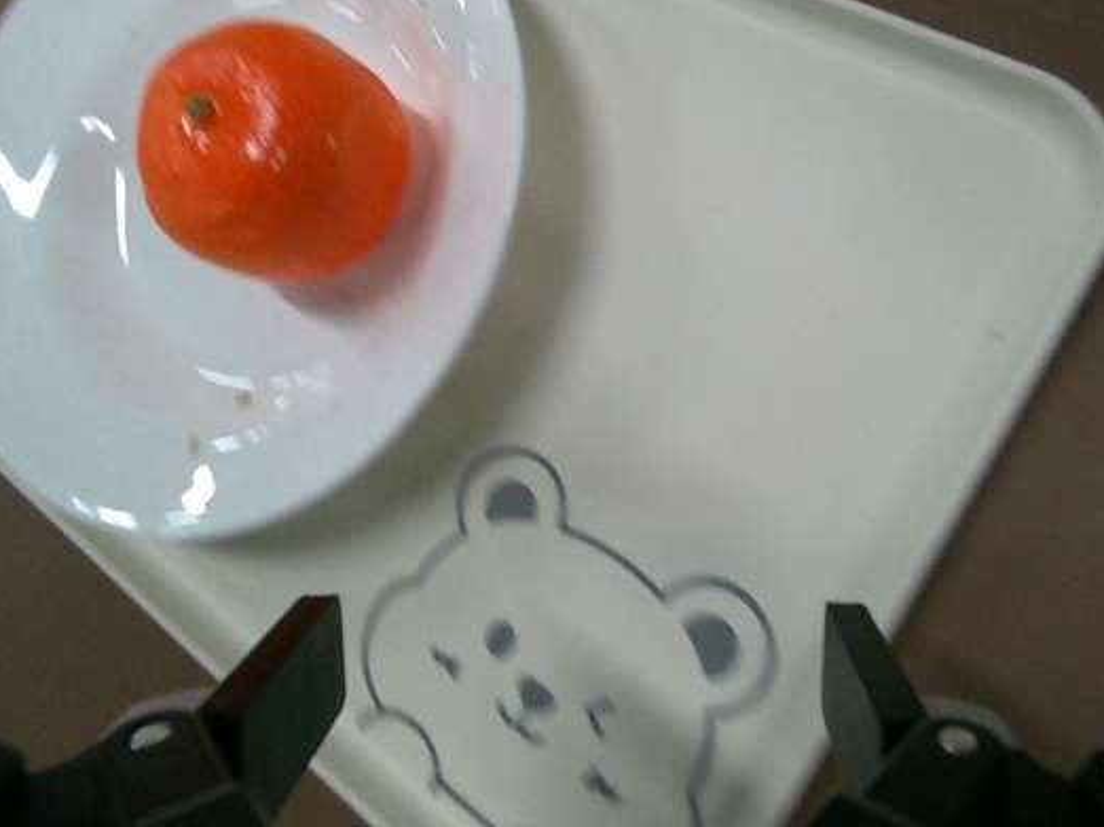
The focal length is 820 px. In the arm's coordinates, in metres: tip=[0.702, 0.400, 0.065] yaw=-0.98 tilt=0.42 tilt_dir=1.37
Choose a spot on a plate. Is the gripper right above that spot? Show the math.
Plate: pixel (170, 394)
Where the gripper would land: (670, 581)
Gap right in the image ≈ -0.181 m
Gap up in the image ≈ 0.059 m
Image right, in the arm's axes = (cos(yaw), sin(yaw)) = (cos(-0.98), sin(-0.98)) = (0.557, -0.830)
Image up, in the arm's axes = (-sin(yaw), cos(yaw)) = (0.830, 0.557)
Move = gap right · image right + gap up · image up = -0.181 · (0.557, -0.830) + 0.059 · (0.830, 0.557) = (-0.052, 0.183) m
Target = tip + move = (0.702, 0.400) + (-0.052, 0.183) = (0.650, 0.583) m
Length of the move = √((-0.052)² + 0.183²) = 0.190 m
Lined up (within 0.02 m)? 0.190 ≥ 0.02, so no
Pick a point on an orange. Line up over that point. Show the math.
Orange: pixel (273, 155)
Where the gripper would land: (670, 581)
Gap right in the image ≈ -0.094 m
Gap up in the image ≈ 0.115 m
Image right, in the arm's axes = (cos(yaw), sin(yaw)) = (cos(-0.98), sin(-0.98)) = (0.557, -0.830)
Image up, in the arm's axes = (-sin(yaw), cos(yaw)) = (0.830, 0.557)
Move = gap right · image right + gap up · image up = -0.094 · (0.557, -0.830) + 0.115 · (0.830, 0.557) = (0.043, 0.142) m
Target = tip + move = (0.702, 0.400) + (0.043, 0.142) = (0.745, 0.542) m
Length of the move = √(0.043² + 0.142²) = 0.148 m
Lined up before the move (within 0.02 m)? 0.148 ≥ 0.02, so no
